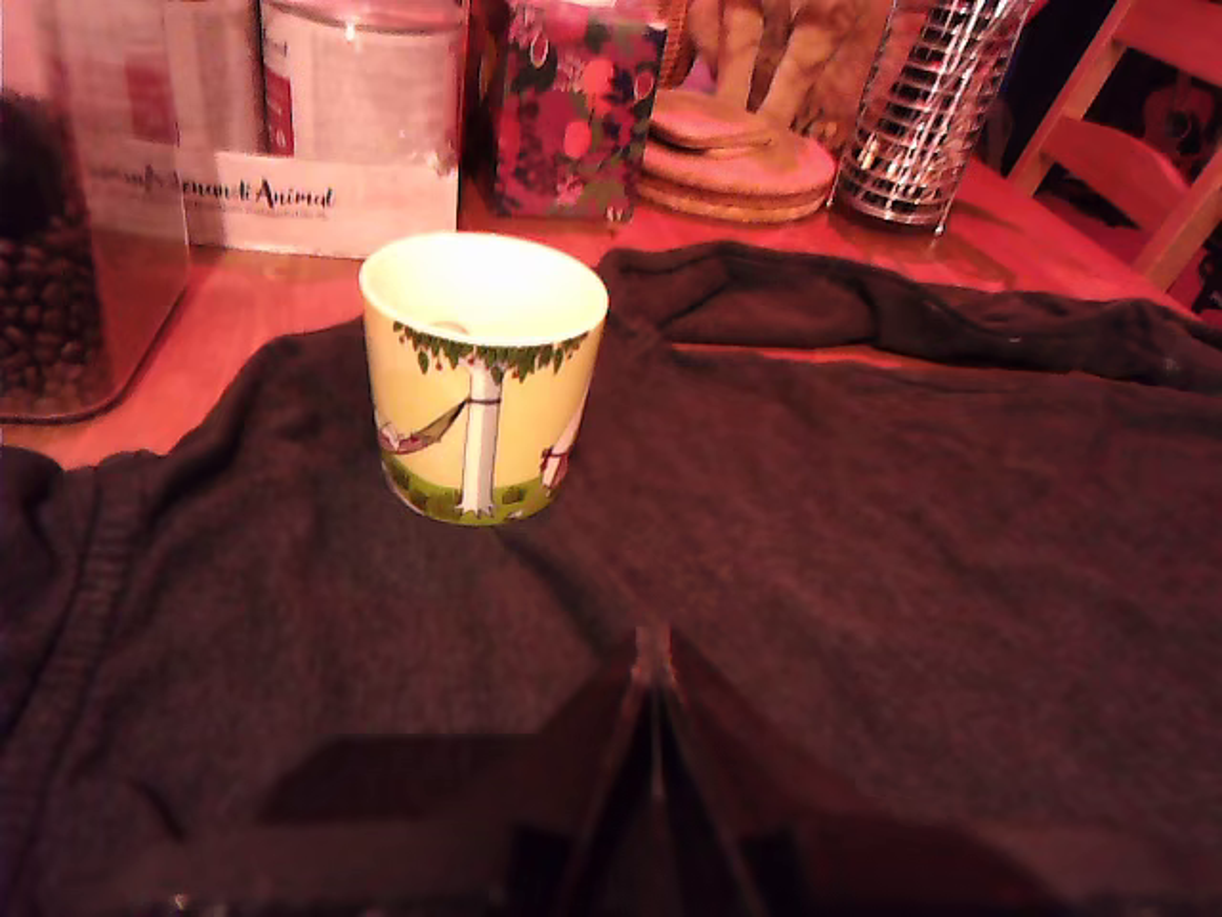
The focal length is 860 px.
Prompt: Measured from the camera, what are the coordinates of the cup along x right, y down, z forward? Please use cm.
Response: (-5.2, -5.6, 33.2)

